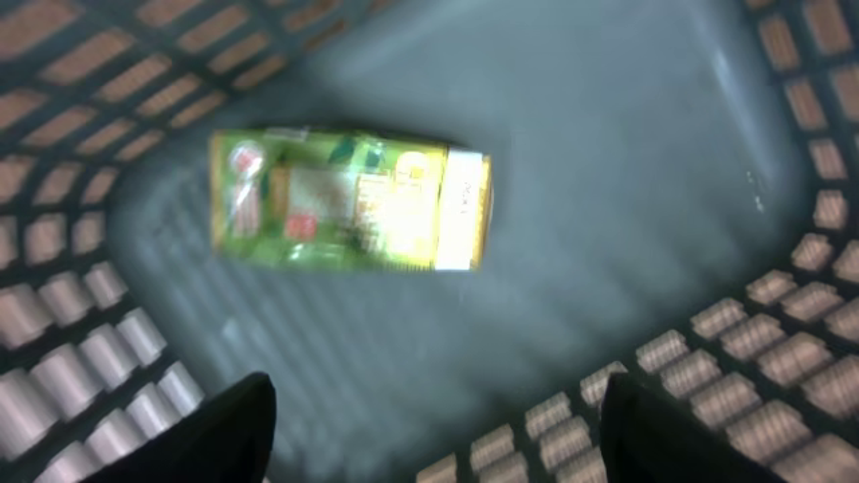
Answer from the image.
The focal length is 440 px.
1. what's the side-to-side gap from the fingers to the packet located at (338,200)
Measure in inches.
left: 1.8 in
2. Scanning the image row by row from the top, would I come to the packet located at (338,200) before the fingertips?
yes
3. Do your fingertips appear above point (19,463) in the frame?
yes
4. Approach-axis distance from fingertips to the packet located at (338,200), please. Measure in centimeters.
13.2 cm
